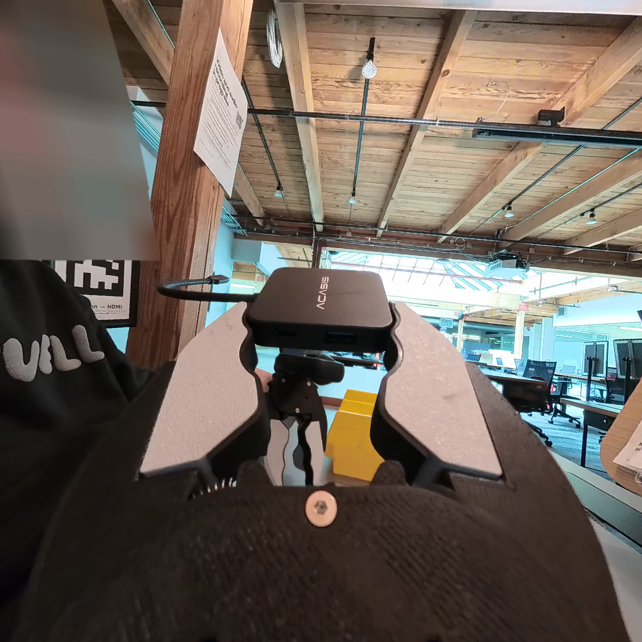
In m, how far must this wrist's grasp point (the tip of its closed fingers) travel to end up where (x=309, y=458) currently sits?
0.267

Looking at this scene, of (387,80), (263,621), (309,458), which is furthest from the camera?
(387,80)

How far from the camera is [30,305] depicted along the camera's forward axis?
325mm

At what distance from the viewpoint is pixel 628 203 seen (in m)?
3.998

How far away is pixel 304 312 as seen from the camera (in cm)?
11.4

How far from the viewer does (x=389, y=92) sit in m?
2.688

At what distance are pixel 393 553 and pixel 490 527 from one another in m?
0.018

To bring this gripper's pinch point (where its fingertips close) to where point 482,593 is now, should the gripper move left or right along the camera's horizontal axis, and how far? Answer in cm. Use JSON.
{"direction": "right", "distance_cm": 2.4}

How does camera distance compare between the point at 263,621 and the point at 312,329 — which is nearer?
the point at 263,621

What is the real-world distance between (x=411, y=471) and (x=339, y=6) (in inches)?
124.09

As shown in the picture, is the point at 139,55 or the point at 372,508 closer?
the point at 372,508

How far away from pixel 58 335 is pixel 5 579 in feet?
0.917

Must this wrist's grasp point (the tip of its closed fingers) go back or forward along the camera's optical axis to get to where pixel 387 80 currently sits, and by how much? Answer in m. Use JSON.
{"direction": "forward", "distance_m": 2.433}

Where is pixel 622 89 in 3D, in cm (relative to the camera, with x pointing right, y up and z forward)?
(268.6, 206.0, 240.0)

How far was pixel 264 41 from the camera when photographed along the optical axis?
2377 mm

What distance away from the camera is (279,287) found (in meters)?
0.132

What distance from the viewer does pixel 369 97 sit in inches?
109.23

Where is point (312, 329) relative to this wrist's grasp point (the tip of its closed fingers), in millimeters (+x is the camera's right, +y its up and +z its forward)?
(-4, -11, -35)

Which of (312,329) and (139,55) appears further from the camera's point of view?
(139,55)

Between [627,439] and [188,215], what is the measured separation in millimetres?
1114

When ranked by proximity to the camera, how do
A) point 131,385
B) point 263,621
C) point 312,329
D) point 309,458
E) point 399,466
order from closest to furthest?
point 263,621 → point 399,466 → point 312,329 → point 309,458 → point 131,385

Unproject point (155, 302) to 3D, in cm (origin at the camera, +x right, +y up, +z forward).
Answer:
(-54.2, 6.2, 88.3)

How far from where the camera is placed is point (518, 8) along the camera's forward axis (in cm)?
110.1

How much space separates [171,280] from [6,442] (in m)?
0.707

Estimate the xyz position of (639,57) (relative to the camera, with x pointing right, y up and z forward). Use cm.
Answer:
(224.2, 185.8, 189.8)

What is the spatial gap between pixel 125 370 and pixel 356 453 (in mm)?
396

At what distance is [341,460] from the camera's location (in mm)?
427
